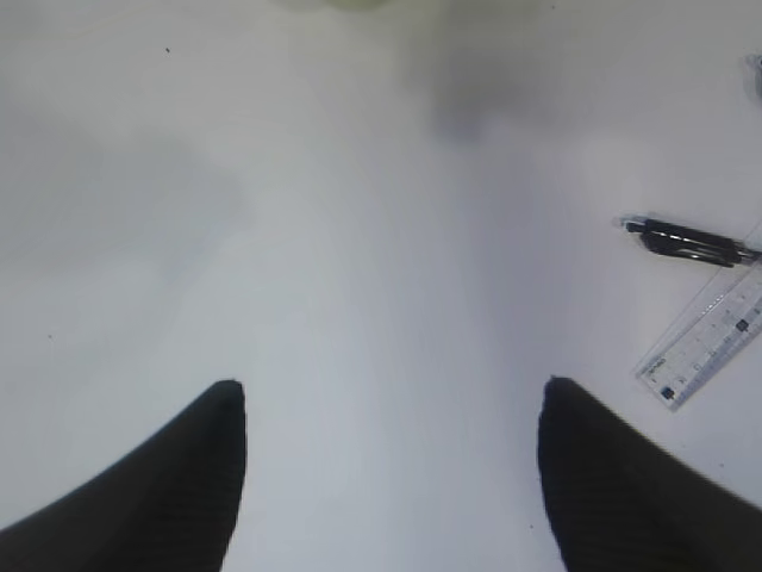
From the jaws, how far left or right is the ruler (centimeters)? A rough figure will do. 16 to the right
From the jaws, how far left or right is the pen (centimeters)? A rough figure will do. 14 to the right
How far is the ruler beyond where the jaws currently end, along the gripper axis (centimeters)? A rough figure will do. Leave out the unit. 17
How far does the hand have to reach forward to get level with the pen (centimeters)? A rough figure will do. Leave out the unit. 18
